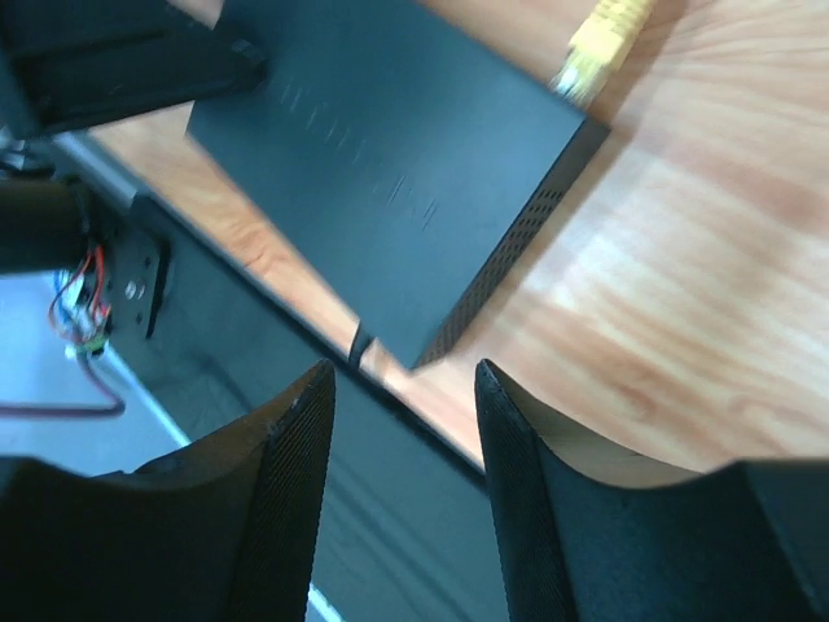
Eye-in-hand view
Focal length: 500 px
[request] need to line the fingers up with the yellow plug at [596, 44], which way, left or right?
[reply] right
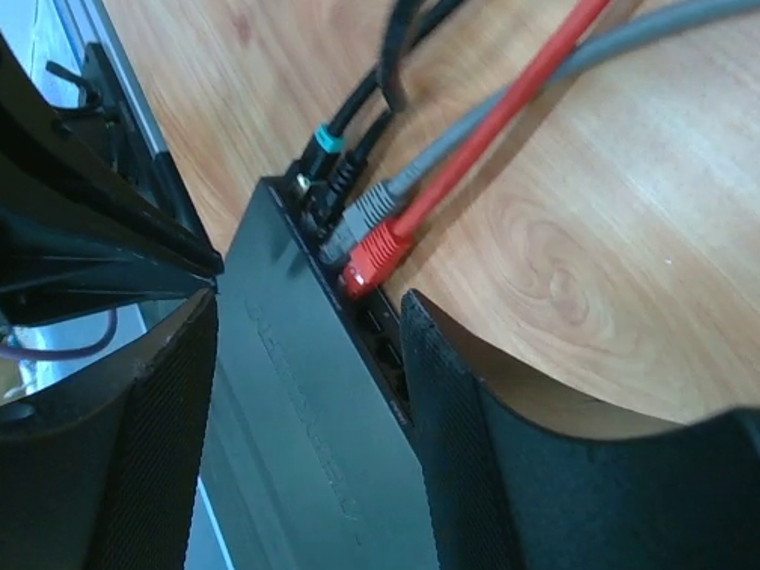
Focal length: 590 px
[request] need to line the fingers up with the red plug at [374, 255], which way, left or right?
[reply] right
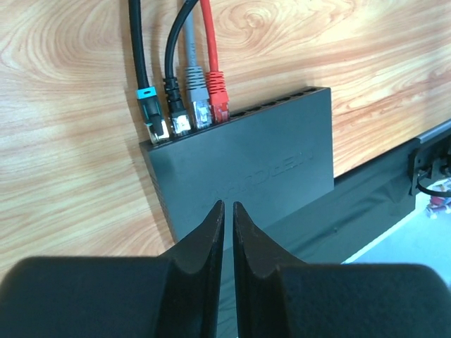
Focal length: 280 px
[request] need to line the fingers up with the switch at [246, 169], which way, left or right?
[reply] right
